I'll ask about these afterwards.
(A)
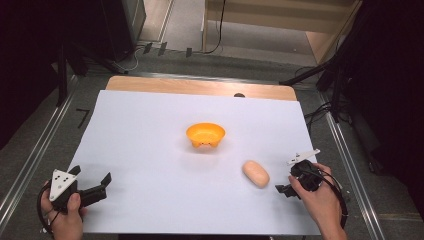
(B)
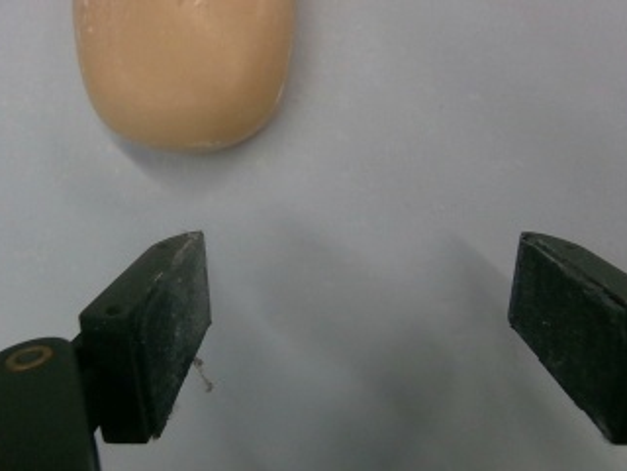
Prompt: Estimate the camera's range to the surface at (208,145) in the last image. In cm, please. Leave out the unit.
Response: 11.0

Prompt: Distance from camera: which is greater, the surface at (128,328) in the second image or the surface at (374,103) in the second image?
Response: surface at (374,103) in the second image

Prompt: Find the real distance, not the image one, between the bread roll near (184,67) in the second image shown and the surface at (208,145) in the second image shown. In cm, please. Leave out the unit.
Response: 1.9

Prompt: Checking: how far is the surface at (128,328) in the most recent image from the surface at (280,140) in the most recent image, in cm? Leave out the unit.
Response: 7.4

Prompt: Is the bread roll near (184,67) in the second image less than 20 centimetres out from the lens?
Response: yes

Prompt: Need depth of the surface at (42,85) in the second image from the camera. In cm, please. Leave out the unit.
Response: 13.1

